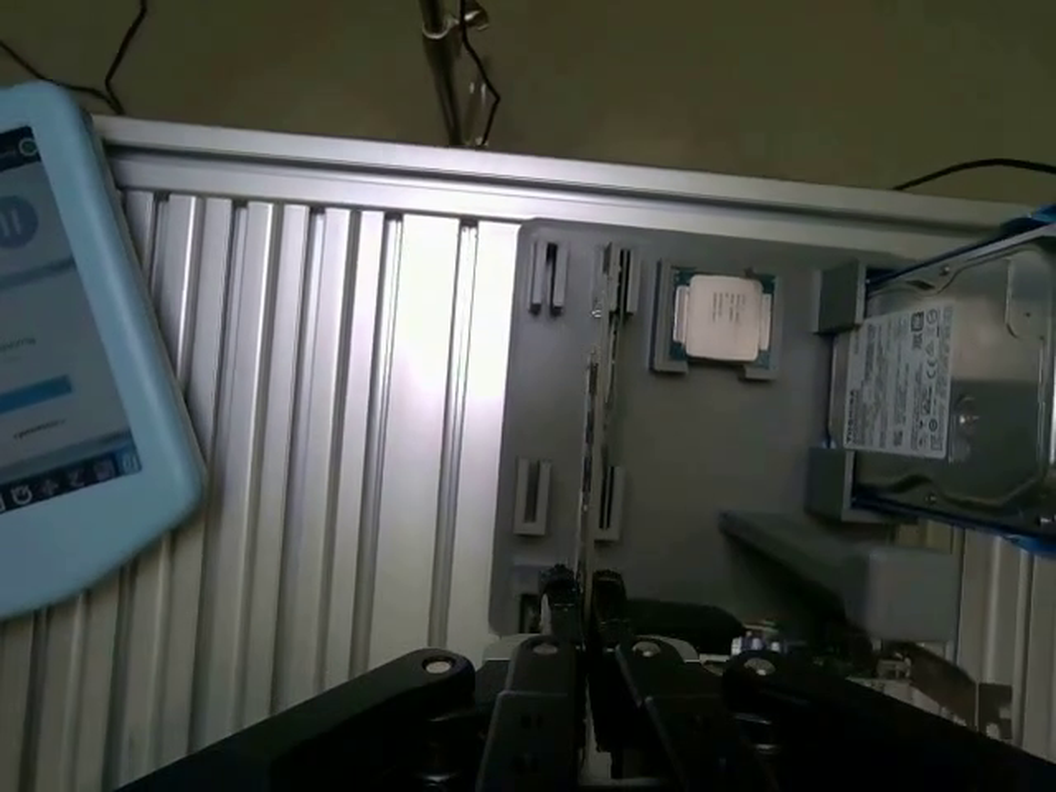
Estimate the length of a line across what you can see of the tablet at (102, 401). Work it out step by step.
True size ≈ 20.1 cm
Endpoints: (102, 142), (102, 576)
Size in pixels = 576 - 142 = 434 px
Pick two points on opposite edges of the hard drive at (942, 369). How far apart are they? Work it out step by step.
True size ≈ 10.3 cm
Endpoints: (942, 258), (942, 517)
Size in pixels = 517 - 258 = 259 px
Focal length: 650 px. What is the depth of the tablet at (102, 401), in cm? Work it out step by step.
Depth = focal length * true size / size in pixels = 650 * 20.1 / 434 = 30.1 cm
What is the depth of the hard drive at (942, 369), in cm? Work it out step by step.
Depth = focal length * true size / size in pixels = 650 * 10.3 / 259 = 25.8 cm
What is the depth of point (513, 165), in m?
0.339
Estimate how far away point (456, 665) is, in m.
0.101
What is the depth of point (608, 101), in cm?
120.6
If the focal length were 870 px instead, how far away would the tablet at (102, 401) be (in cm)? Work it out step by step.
Depth = focal length * true size / size in pixels = 870 * 20.1 / 434 = 40.3 cm
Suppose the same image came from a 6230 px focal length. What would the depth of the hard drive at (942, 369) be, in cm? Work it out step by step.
Depth = focal length * true size / size in pixels = 6230 * 10.3 / 259 = 247.8 cm
